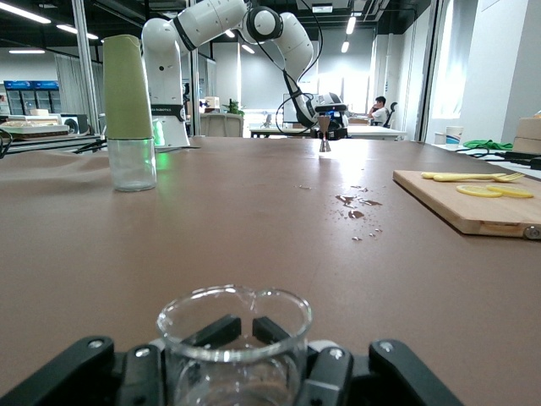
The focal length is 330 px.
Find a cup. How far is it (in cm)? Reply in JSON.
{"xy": [235, 338], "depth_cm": 14.2}
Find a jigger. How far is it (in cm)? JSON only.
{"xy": [324, 120], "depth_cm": 97.7}
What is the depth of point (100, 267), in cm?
26.7
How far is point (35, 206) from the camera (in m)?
0.432
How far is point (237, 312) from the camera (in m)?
0.155
